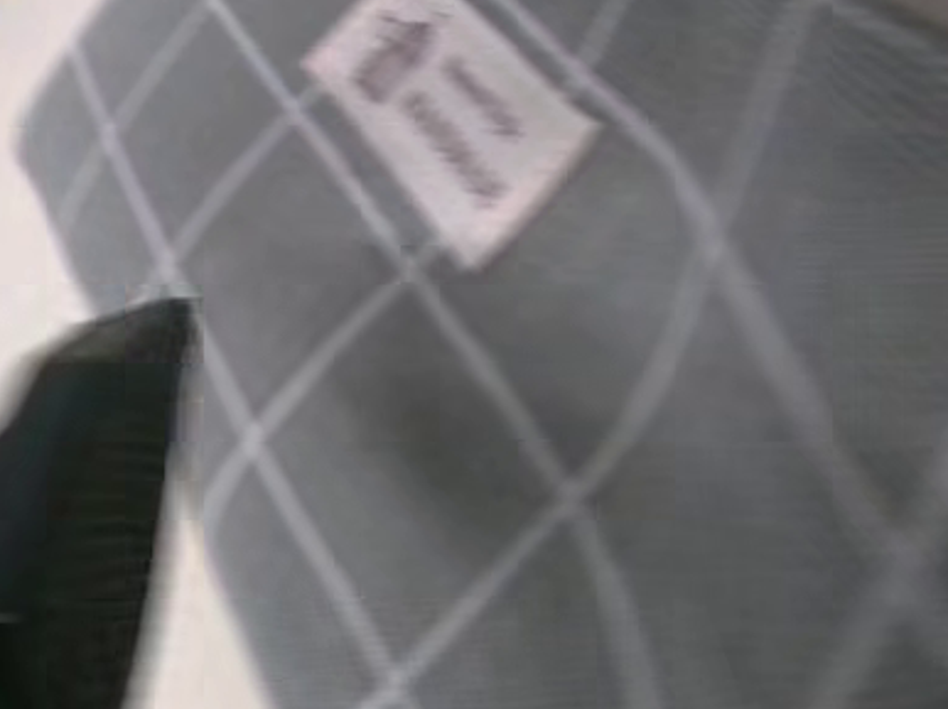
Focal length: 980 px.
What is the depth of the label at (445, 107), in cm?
13.8
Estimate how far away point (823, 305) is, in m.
0.09
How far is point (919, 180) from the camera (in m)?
0.08
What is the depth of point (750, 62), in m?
0.10
